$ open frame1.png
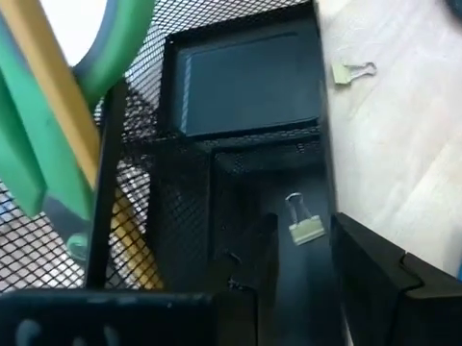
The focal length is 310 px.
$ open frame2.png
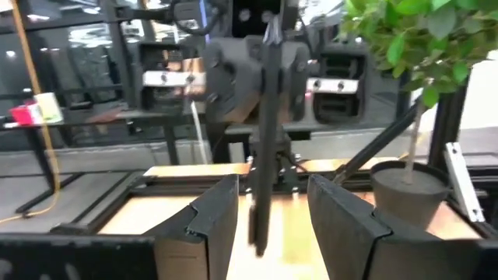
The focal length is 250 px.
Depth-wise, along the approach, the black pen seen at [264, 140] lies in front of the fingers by 0.031m.
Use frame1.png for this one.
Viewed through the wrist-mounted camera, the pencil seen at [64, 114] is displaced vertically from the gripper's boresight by 0.044m up.
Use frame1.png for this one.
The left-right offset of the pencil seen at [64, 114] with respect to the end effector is 0.059m left.
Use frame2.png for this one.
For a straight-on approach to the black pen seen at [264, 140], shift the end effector 0.003m left and 0.010m up.
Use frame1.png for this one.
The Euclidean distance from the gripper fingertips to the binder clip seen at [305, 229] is 0.047m.
